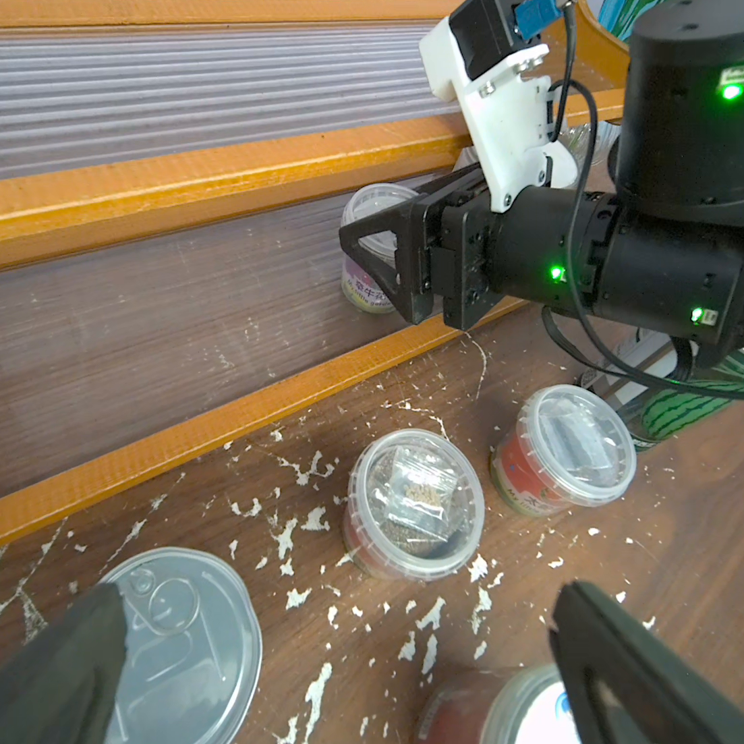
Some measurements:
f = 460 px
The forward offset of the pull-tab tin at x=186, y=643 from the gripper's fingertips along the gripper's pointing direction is 4.9 cm.
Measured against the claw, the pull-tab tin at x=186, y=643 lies left.
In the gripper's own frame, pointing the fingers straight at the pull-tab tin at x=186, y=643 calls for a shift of 5.9 cm left and 9.0 cm down.
